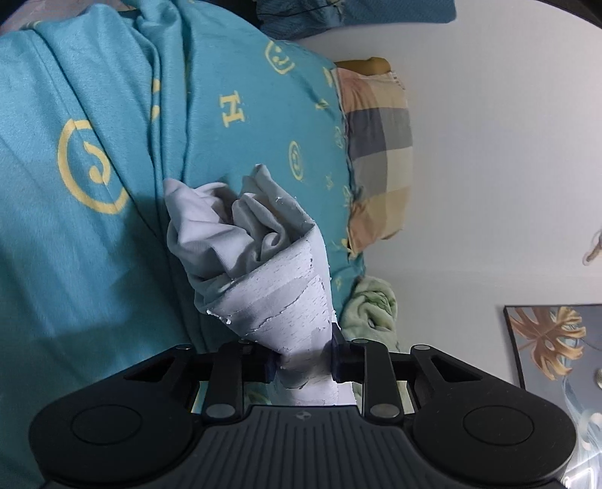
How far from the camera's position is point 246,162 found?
34.4 cm

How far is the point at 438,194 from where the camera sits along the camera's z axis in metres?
1.233

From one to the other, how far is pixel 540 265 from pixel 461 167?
808 mm

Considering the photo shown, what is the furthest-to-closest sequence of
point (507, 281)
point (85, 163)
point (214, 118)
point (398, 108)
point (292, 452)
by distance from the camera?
point (507, 281)
point (398, 108)
point (214, 118)
point (85, 163)
point (292, 452)

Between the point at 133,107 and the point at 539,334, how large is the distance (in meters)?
1.533

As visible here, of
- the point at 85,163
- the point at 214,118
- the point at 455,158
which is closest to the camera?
the point at 85,163

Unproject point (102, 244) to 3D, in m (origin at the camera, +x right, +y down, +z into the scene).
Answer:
(-0.137, -0.013, 0.155)

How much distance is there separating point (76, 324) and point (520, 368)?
53.08 inches

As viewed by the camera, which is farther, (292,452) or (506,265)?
(506,265)

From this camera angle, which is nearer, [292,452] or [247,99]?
[292,452]

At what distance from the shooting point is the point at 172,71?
0.610 ft

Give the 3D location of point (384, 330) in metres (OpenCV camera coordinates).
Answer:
(0.274, 0.230, 0.918)

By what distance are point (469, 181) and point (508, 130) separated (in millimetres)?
344

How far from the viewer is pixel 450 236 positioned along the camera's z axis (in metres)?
1.348

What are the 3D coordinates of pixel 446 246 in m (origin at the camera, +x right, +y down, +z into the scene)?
(0.767, -0.090, 1.387)

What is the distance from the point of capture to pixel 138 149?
17.3 centimetres

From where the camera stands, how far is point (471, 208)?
1222 millimetres

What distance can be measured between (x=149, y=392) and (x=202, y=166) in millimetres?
244

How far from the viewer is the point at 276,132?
42.2 centimetres

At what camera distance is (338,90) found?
77.4cm

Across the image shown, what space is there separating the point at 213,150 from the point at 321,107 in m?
0.459

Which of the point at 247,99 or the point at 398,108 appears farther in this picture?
the point at 398,108

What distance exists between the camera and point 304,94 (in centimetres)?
51.8
